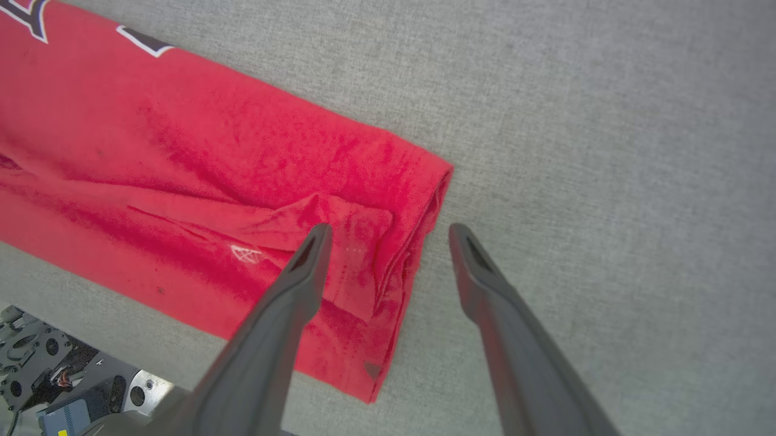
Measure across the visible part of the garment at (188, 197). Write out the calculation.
Physical size ≈ 12.9 cm
Edges: (146, 304), (239, 73)
Size in pixels = √((239 − 146)² + (304 − 73)²) = 249 px
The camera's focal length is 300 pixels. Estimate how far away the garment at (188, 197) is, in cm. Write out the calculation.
Distance from the camera = focal length × physical size ÷ size in pixels = 300 × 12.9 ÷ 249 = 15.5 cm
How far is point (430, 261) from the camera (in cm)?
14.3
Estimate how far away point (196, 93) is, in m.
0.147
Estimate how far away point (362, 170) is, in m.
0.139
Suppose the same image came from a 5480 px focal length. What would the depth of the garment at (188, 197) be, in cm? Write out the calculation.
Distance from the camera = focal length × physical size ÷ size in pixels = 5480 × 12.9 ÷ 249 = 283.9 cm
